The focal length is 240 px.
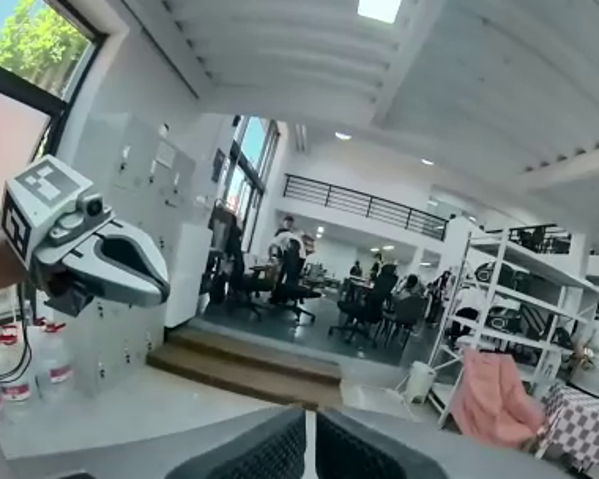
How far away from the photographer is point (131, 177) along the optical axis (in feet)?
7.058

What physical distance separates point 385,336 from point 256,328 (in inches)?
120.00

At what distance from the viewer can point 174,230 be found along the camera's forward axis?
3083 millimetres

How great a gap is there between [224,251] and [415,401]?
199.08 inches

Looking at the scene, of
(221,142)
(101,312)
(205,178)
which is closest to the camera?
(101,312)

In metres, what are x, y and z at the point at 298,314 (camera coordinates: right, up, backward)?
(-0.025, -1.751, -5.382)

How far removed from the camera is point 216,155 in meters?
5.213

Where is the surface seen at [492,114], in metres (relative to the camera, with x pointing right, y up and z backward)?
(2.630, 1.892, -2.702)

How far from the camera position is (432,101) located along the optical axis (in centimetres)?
300.9

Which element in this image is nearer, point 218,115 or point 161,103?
point 161,103

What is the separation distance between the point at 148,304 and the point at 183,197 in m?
3.295

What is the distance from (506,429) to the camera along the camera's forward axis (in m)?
1.522

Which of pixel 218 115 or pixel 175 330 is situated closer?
pixel 175 330

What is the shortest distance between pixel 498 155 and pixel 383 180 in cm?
381.9

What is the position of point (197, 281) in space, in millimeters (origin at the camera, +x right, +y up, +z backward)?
(-1745, -669, -3859)

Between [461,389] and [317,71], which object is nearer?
[461,389]

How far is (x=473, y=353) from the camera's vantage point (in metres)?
2.420

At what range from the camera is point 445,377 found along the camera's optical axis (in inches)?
136.84

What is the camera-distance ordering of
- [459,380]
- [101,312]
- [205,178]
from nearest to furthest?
1. [101,312]
2. [459,380]
3. [205,178]

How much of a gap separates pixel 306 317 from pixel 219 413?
349.3cm

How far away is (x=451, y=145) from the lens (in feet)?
11.931

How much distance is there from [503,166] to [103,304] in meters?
6.193

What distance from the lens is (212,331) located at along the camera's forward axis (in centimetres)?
368.7
